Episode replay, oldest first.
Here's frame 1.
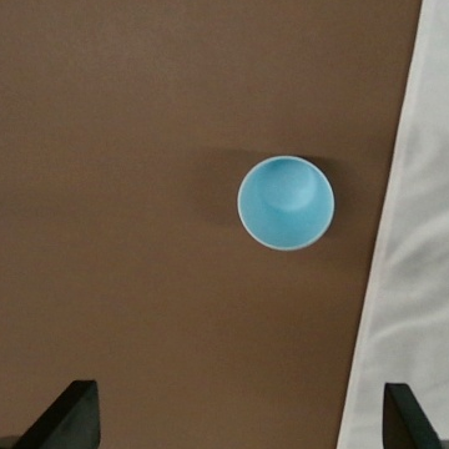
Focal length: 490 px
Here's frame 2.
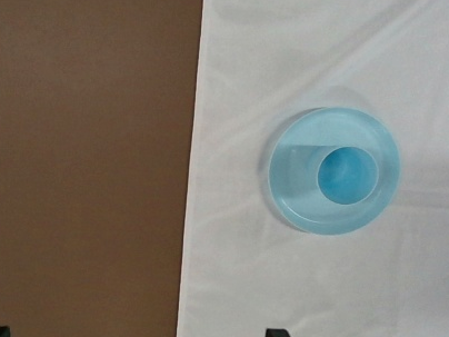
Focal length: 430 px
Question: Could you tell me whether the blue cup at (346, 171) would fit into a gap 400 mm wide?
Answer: yes

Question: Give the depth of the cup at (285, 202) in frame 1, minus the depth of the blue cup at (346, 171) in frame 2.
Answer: -146 mm

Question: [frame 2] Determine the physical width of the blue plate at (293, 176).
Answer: about 189 mm

